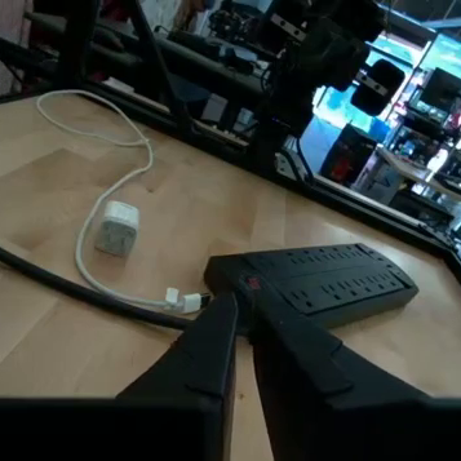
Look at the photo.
Am I to the right of the small white cube-shaped charger block at 122,215, meaning I should slide left? (Y/N)
Y.
Report the depth value at the small white cube-shaped charger block at 122,215. (Unit: meters) Answer in a sentence.
From where the picture was taken, the small white cube-shaped charger block at 122,215 is about 0.360 m away.
